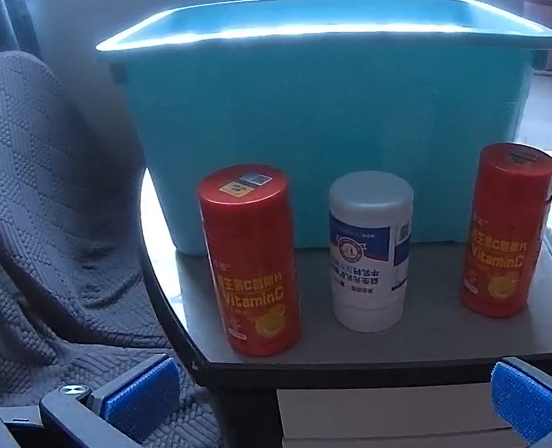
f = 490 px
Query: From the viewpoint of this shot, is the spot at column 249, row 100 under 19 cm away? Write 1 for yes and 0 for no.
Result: 0
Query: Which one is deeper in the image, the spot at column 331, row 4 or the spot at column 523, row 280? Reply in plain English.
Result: The spot at column 331, row 4 is the farther one.
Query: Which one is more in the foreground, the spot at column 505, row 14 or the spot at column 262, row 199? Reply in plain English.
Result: Closer: the spot at column 262, row 199
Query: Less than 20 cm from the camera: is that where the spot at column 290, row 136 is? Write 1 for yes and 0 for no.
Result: 0
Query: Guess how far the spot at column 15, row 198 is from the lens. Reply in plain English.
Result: That's 77.9 cm.
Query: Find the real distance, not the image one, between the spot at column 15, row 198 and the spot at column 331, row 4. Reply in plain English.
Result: About 63.1 cm.
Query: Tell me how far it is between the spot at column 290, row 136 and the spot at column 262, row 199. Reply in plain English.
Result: I'd say 9.0 cm.
